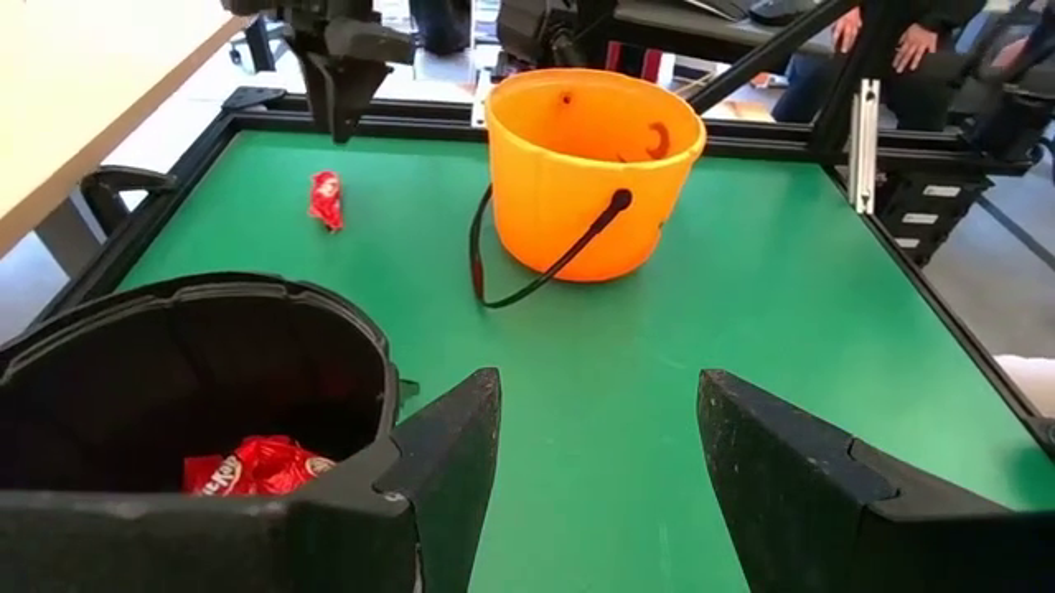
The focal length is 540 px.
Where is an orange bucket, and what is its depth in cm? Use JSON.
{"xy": [587, 165], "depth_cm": 36.4}
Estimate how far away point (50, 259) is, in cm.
47.7
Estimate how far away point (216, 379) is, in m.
0.294
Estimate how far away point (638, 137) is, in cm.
50.3
